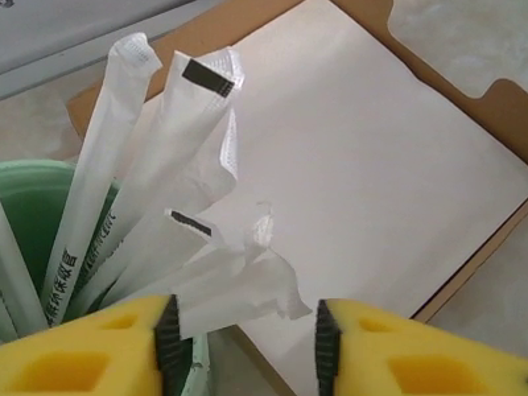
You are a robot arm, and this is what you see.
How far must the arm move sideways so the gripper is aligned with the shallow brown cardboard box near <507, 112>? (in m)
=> It's 0.159 m right.
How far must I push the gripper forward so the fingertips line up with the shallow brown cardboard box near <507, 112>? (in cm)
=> Around 22.2 cm forward.
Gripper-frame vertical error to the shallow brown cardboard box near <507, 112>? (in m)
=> Move the gripper 0.055 m down.
